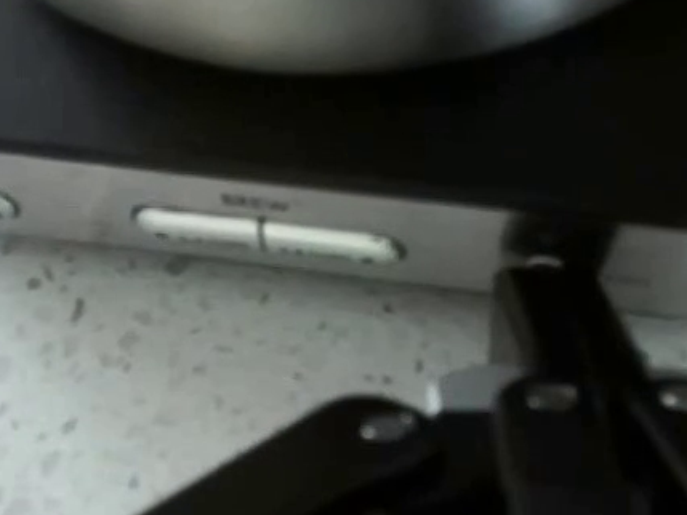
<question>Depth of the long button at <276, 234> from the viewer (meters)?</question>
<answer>0.172 m</answer>
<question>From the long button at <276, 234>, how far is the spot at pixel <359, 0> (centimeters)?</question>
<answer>4.0 cm</answer>
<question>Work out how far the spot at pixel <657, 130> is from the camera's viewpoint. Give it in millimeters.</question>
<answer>156 mm</answer>
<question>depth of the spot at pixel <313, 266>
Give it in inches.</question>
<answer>7.2 in</answer>
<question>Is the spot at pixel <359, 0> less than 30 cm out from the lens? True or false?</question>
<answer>true</answer>
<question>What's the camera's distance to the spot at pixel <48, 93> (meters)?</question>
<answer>0.169 m</answer>
